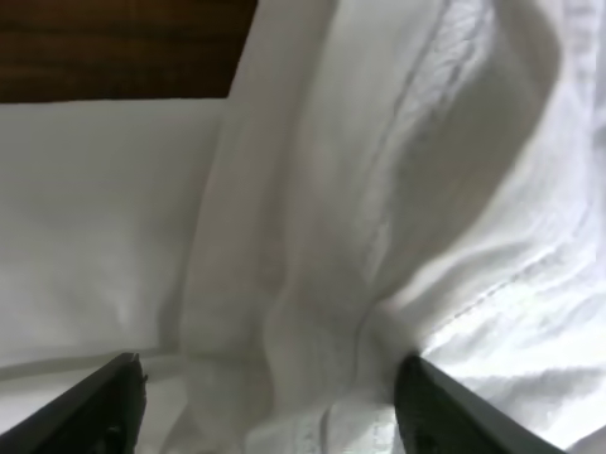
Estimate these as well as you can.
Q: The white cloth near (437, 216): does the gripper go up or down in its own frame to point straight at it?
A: Shift up.
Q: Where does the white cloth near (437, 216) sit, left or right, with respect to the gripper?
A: Right, as far as I can tell.
